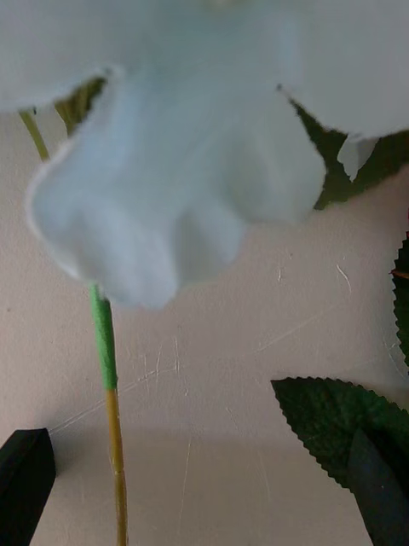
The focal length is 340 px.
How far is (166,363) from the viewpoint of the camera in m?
0.107

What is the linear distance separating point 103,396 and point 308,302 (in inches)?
2.85

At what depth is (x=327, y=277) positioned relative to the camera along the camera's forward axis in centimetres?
10.8

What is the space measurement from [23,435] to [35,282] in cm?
4.6

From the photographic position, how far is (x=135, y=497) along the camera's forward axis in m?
0.107

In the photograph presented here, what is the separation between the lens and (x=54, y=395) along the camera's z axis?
0.106 m

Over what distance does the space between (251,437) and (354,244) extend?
71mm

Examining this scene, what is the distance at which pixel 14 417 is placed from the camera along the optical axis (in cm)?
10.5

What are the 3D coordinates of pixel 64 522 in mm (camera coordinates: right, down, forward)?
(-45, 80, 106)

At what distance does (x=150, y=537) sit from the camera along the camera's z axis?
107mm

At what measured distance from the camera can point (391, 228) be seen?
0.356 feet

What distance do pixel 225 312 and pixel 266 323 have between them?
14 mm

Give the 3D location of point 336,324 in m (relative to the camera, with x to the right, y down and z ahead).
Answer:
(0.043, 0.017, 0.108)

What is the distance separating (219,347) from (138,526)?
6.4 cm

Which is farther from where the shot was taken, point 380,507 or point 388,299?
point 388,299

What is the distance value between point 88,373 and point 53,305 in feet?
0.079

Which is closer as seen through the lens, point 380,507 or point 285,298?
point 380,507

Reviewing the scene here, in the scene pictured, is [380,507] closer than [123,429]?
Yes

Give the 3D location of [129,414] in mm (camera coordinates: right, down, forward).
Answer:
(-24, 45, 106)

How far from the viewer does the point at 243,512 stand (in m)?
0.108

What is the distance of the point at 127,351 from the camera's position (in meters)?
0.106
